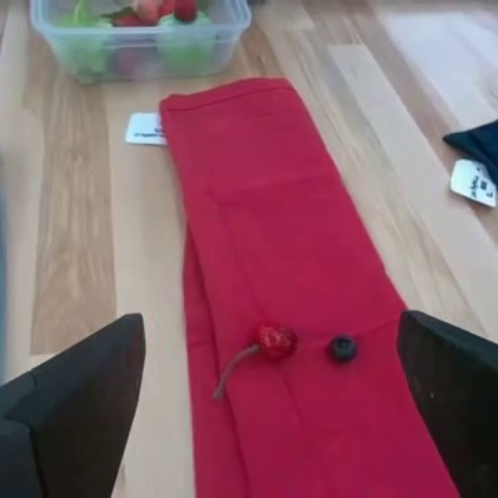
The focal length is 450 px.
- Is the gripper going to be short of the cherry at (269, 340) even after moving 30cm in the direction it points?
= no
